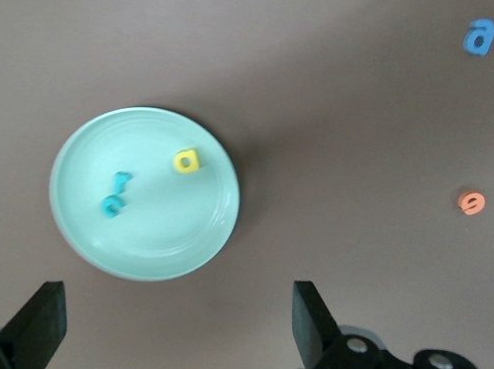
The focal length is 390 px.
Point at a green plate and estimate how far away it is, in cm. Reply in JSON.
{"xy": [176, 218], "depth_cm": 43.1}
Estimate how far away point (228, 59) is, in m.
0.391
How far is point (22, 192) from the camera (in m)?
0.430
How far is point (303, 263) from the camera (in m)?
0.452
